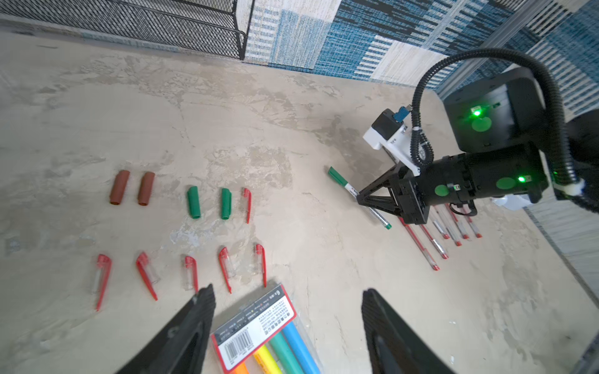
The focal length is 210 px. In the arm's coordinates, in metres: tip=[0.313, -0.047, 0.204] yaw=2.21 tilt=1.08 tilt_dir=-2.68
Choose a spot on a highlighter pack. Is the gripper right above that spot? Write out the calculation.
Highlighter pack: pixel (256, 326)
Going straight down, the gripper lands at: (237, 319)
Gap right in the image ≈ 0.022 m
Gap up in the image ≈ -0.006 m
Image right, in the arm's axes = (cos(yaw), sin(yaw)) = (cos(2.21), sin(2.21)) = (-0.597, 0.803)
Image up, in the arm's axes = (-sin(yaw), cos(yaw)) = (-0.803, -0.597)
Move = gap right × image right + gap up × image up = 0.022 × (-0.597, 0.803) + (-0.006) × (-0.803, -0.597) = (-0.008, 0.021) m
Target = tip + move = (0.313, -0.047) + (-0.008, 0.021) = (0.305, -0.026) m
Length of the move = √((-0.008)² + 0.021²) = 0.022 m
Lined up (within 0.02 m)? 0.022 ≥ 0.02, so no
